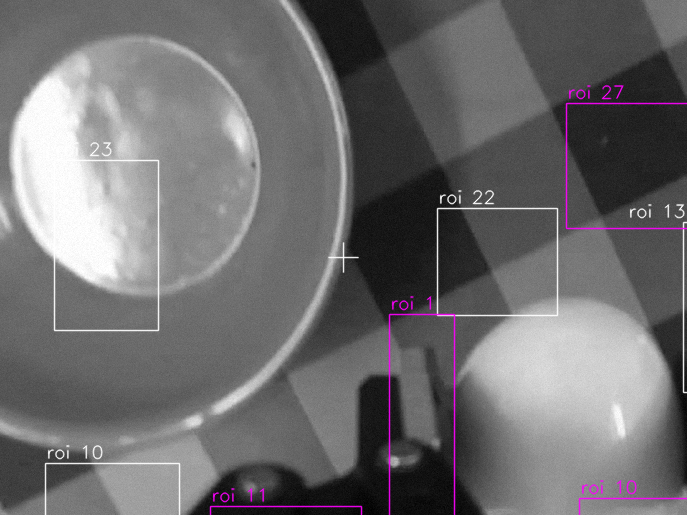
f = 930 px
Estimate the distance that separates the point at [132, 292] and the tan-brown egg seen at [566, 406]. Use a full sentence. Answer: Taking depth into account, the point at [132, 292] and the tan-brown egg seen at [566, 406] are 8.4 inches apart.
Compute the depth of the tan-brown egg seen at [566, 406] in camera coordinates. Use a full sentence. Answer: The tan-brown egg seen at [566, 406] sits 5.9 inches from the camera.
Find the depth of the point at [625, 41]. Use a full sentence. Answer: Relative to the camera, the point at [625, 41] sits at a depth of 11.7 inches.
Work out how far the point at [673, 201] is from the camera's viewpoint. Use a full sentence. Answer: The distance from the camera to the point at [673, 201] is 11.9 inches.
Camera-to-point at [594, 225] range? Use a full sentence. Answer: The scene depth at the point at [594, 225] is 12.1 inches.
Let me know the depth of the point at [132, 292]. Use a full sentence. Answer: From where the picture was taken, the point at [132, 292] is about 13.1 inches away.
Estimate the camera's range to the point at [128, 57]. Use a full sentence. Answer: In camera coordinates, the point at [128, 57] has a depth of 12.6 inches.
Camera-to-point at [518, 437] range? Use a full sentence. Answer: Looking through the camera, the point at [518, 437] is about 6.0 inches away.
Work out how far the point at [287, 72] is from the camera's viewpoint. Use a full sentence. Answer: The distance from the camera to the point at [287, 72] is 11.1 inches.
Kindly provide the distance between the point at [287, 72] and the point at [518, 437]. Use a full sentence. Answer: distance from the point at [287, 72] to the point at [518, 437] is roughly 6.3 inches
